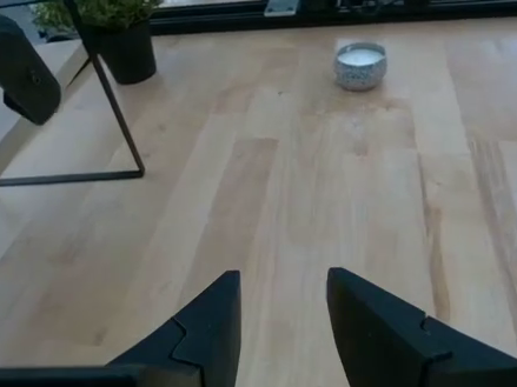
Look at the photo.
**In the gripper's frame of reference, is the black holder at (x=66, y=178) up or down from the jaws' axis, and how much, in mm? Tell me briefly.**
The gripper should go 50 millimetres down.

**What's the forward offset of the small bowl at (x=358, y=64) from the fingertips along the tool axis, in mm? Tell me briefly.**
Roughly 379 millimetres ahead of the tips.

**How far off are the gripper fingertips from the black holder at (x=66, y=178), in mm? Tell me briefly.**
My estimate: 383 millimetres.

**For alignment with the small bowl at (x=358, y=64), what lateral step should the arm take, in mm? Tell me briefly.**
For the small bowl at (x=358, y=64): 120 millimetres to the right.

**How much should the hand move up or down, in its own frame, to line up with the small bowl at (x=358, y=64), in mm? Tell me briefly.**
It's 71 millimetres up.

